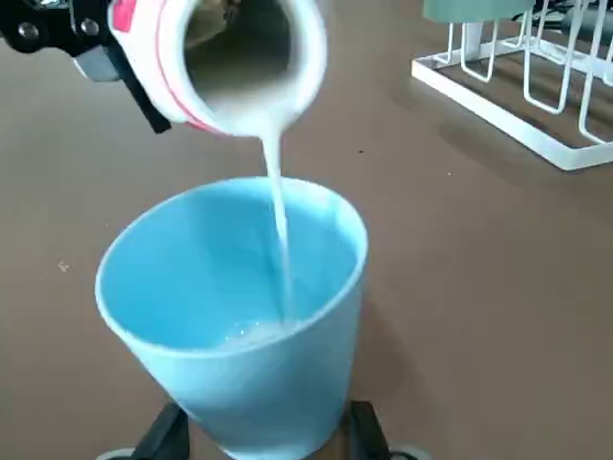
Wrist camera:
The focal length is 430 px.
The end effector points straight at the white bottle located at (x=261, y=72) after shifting 0.0 inches to the left and 4.5 inches up.
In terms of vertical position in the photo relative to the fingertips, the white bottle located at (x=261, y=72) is further up.
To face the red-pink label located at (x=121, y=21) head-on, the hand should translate 1.7 inches to the left and 5.1 inches up.
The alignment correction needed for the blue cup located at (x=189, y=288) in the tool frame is 1.2 inches to the left and 1.8 inches up.
